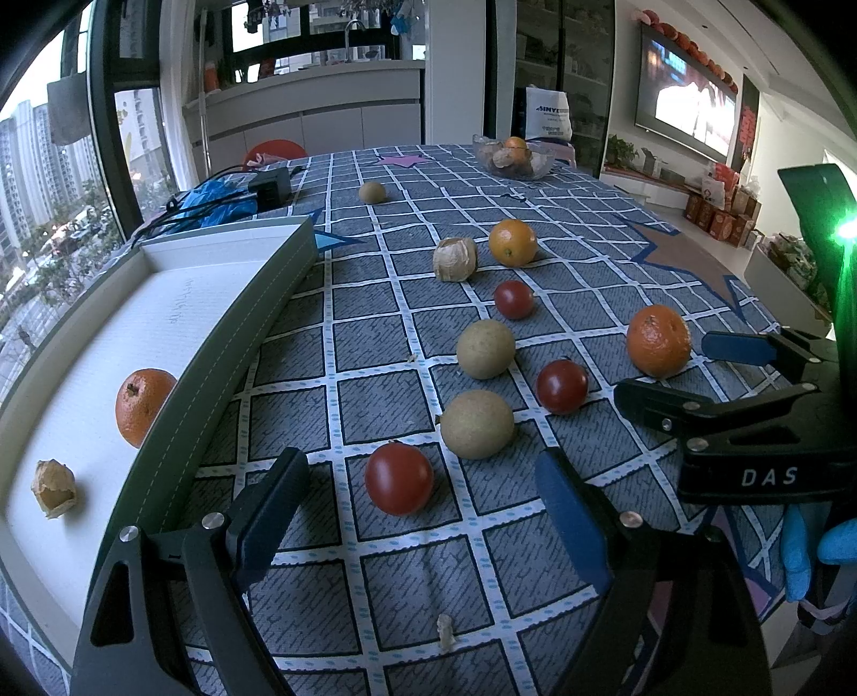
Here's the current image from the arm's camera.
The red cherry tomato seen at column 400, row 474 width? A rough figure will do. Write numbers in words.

twenty-two millimetres

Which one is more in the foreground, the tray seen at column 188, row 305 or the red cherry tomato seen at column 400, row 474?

the red cherry tomato

